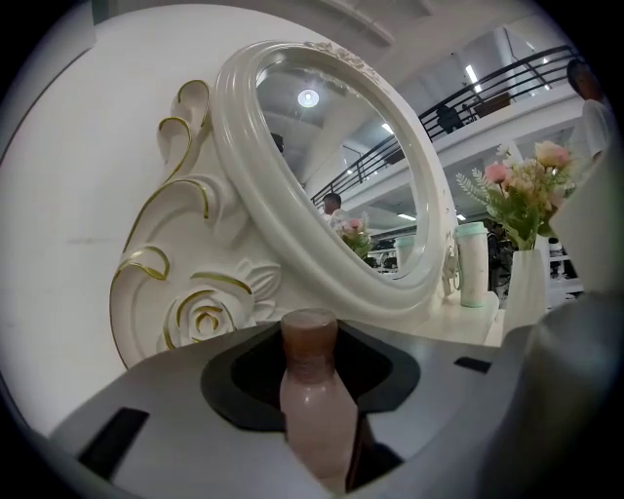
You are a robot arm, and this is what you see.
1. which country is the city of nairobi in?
kenya
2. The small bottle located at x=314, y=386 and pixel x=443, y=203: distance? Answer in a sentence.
Between the small bottle located at x=314, y=386 and pixel x=443, y=203, the distance is 0.474m.
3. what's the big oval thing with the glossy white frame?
a mirror
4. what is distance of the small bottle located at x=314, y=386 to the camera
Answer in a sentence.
Looking through the camera, the small bottle located at x=314, y=386 is about 0.077m away.
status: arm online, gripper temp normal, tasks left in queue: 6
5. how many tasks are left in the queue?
6 tasks
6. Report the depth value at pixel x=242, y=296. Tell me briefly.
The camera sees pixel x=242, y=296 at a depth of 0.092m.
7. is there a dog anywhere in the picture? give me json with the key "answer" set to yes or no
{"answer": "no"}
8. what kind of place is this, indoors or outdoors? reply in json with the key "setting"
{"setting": "indoors"}
